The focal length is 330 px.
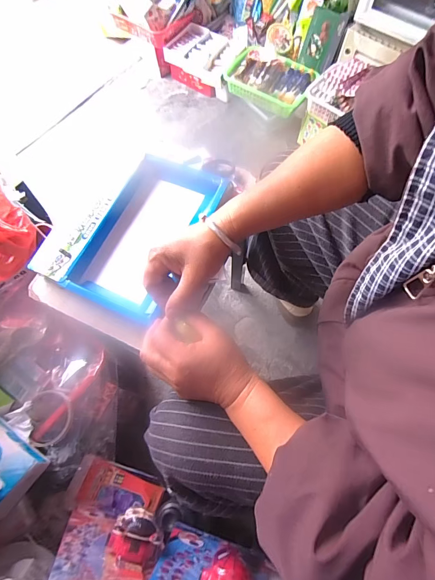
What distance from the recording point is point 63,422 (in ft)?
1.758

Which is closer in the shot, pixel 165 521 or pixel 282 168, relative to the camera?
pixel 282 168

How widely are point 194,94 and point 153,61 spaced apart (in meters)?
0.191

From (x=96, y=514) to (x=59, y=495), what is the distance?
0.286ft

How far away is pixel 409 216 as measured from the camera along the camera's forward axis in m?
0.205

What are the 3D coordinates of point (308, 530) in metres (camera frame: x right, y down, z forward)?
(0.067, 0.179, 0.244)

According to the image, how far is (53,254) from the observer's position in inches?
17.60

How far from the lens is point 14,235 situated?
55.5 cm

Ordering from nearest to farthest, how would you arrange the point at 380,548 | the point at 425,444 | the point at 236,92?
the point at 425,444, the point at 380,548, the point at 236,92

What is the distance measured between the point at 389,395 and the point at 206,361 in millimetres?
170

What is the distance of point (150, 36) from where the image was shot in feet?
3.671

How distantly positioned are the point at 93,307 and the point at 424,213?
1.268 feet

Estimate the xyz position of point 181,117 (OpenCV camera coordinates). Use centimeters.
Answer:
(-12.9, -61.5, 116.7)

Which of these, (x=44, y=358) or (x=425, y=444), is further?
(x=44, y=358)

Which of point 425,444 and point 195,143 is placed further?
point 195,143

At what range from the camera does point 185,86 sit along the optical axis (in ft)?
4.043

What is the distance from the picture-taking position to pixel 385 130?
0.911 ft

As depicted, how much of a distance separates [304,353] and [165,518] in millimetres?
491

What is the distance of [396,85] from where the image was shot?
270 millimetres

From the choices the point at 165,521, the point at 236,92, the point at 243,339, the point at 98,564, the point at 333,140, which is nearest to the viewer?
the point at 333,140

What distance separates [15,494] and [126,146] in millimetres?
1396

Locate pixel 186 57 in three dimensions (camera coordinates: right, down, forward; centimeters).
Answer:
(-10.6, -79.3, 111.8)

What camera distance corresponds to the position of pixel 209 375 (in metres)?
0.334
